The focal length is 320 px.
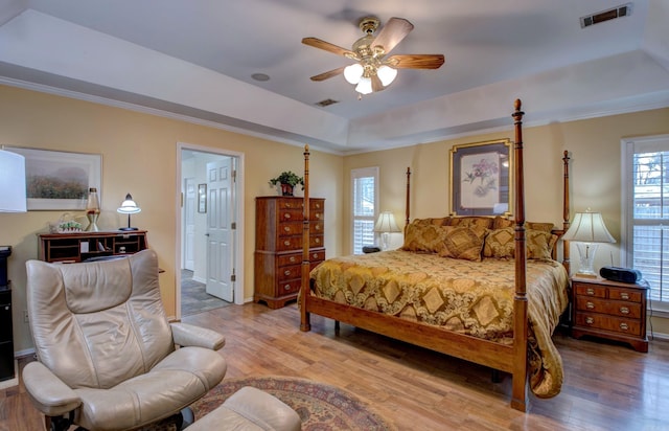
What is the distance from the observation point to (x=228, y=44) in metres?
3.03

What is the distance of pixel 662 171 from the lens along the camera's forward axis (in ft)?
11.2

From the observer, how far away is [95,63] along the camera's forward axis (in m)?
2.94

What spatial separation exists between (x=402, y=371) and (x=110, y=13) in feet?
12.4

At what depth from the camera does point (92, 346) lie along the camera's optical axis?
190cm

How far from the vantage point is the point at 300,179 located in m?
5.13

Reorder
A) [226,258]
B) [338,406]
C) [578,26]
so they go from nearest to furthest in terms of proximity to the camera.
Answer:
[338,406]
[578,26]
[226,258]

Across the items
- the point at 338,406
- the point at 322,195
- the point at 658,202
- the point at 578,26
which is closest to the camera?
the point at 338,406

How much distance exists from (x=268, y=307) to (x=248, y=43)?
333cm

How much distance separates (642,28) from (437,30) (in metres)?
1.71

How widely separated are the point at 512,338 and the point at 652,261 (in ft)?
8.08

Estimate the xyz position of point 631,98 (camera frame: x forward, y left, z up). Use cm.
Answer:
(332, -305, 120)

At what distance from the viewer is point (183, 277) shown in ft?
21.7

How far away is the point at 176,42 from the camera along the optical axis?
3006mm

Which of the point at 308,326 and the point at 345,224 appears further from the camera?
the point at 345,224

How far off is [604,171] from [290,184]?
3.99 m

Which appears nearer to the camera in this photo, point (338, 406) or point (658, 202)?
point (338, 406)

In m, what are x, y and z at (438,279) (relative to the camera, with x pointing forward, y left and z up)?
(2.74, -0.88, -0.54)

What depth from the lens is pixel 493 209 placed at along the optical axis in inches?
176

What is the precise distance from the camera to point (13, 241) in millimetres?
2943

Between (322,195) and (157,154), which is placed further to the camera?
(322,195)

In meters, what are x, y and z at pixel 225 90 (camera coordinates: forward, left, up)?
(3.84, 1.30, 1.48)

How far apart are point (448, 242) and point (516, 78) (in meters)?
2.06
